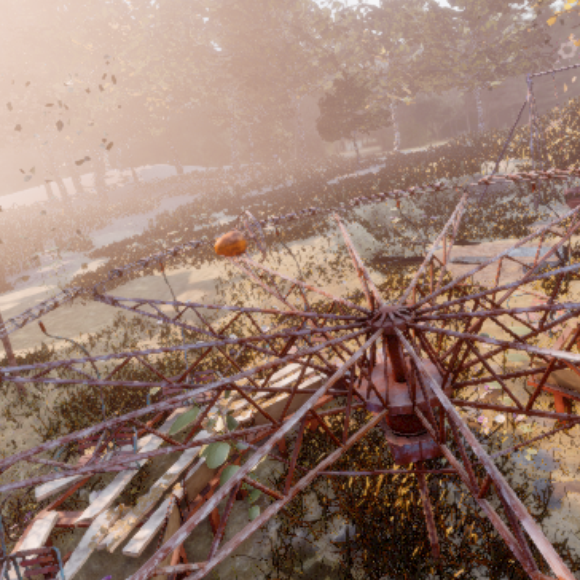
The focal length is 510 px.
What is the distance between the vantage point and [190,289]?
69.2 ft

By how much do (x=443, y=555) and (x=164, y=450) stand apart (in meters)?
4.30

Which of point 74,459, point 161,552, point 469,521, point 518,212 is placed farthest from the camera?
point 518,212

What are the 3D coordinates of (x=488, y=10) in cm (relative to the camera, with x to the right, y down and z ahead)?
(2194, -3099, 5247)

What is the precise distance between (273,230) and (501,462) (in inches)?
788

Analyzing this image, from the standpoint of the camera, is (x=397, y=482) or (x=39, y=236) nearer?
(x=397, y=482)

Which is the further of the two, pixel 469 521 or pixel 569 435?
pixel 569 435

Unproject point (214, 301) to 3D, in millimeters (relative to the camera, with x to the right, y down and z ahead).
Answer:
(-2759, 290, 18772)

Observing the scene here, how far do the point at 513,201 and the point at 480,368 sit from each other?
710 inches

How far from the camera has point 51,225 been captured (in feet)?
156

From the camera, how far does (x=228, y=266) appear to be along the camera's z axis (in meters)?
22.5

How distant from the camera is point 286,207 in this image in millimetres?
33095

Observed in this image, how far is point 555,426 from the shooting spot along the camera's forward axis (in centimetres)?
879

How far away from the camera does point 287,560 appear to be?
7793 millimetres

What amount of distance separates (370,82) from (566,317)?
147 feet

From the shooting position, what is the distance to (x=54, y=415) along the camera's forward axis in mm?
12254

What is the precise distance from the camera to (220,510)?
29.4 feet

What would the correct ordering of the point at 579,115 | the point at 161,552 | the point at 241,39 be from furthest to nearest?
the point at 241,39
the point at 579,115
the point at 161,552

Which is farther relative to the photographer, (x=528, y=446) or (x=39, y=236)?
(x=39, y=236)

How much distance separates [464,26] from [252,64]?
2762 centimetres

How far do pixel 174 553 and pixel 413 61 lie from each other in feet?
235

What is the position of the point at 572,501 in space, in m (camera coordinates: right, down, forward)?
(3.83, 2.77, 7.50)

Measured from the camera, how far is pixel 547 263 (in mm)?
14885
